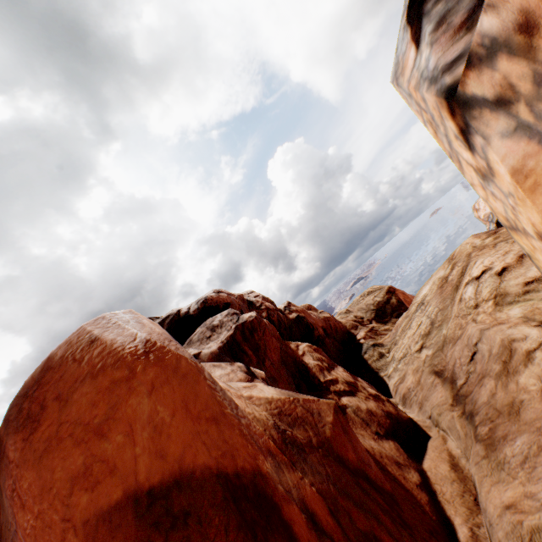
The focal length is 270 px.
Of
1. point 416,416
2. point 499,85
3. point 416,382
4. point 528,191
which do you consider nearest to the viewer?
point 499,85

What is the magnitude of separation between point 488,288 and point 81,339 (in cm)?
1302

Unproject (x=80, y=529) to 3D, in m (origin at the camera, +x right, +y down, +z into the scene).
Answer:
(-0.99, 1.34, 1.40)

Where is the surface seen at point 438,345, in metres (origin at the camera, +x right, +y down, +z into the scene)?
(7.44, 3.34, 12.06)

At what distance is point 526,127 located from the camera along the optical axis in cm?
371

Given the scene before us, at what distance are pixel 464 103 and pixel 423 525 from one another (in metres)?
8.45

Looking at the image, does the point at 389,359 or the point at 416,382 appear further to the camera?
the point at 389,359

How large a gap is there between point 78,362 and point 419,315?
1653cm

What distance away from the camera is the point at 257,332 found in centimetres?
1113

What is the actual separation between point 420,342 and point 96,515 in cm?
1524

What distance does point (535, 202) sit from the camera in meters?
3.94

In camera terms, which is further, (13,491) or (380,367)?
(380,367)

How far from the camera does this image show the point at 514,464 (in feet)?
17.8

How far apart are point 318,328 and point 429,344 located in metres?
9.50

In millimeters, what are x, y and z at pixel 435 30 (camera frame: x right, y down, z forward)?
(3583, -5222, 5895)

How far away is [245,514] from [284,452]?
76cm

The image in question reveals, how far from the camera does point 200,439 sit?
1611mm

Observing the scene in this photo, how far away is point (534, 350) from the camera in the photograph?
21.4ft

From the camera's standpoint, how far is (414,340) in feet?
47.8

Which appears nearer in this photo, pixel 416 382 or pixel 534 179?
pixel 534 179

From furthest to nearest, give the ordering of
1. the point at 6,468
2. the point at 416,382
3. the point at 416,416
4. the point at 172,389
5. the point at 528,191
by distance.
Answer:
the point at 416,382
the point at 416,416
the point at 528,191
the point at 6,468
the point at 172,389

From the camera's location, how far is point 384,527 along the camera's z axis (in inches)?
76.0

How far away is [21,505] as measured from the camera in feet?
5.87
